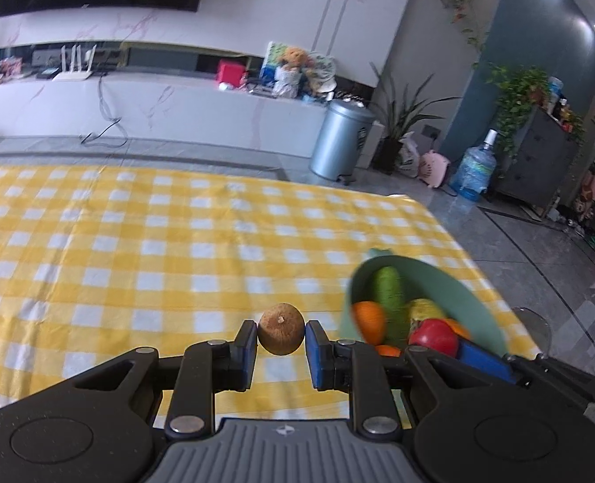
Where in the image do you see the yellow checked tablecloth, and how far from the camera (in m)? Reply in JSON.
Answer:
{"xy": [106, 265], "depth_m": 0.329}

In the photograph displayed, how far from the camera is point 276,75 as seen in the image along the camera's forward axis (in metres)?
1.700

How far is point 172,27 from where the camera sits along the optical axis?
1413mm

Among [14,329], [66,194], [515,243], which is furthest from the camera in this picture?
[515,243]

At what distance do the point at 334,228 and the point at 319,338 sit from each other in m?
0.429

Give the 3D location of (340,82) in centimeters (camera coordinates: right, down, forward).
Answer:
(28.2, -101.4, 191.7)

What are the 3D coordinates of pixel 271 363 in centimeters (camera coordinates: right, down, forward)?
(-2.4, 11.8, 30.3)

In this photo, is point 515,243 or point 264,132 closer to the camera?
point 264,132

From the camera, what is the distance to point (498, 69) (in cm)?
192.2

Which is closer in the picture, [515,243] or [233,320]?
[233,320]

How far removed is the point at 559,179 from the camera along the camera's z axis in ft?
8.617

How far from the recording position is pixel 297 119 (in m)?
1.732

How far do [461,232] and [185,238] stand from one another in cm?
174.7

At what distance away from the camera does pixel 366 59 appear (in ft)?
6.016

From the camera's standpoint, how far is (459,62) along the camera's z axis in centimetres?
196.3

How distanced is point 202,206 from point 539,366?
1.497ft

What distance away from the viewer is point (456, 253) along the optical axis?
607 millimetres

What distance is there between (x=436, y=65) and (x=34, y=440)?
2.549m
